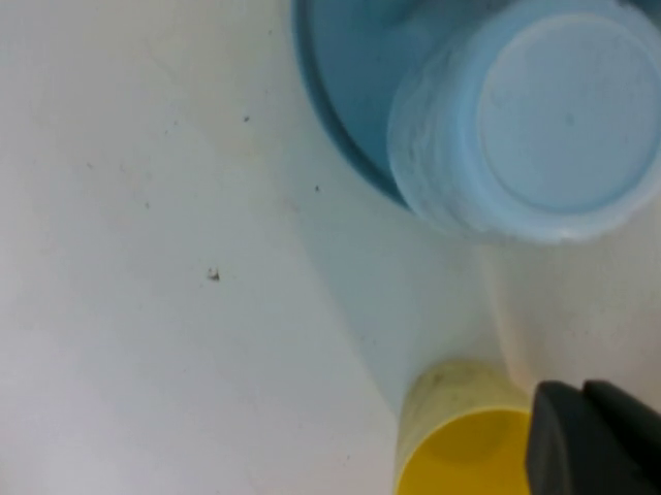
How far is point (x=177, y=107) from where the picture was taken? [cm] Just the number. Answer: 30.7
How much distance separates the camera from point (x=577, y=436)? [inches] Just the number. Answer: 3.7
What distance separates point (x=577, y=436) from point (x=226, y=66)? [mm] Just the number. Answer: 259
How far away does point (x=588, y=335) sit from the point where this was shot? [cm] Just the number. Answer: 32.2
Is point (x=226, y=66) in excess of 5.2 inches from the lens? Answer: yes
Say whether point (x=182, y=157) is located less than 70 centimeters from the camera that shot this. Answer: yes
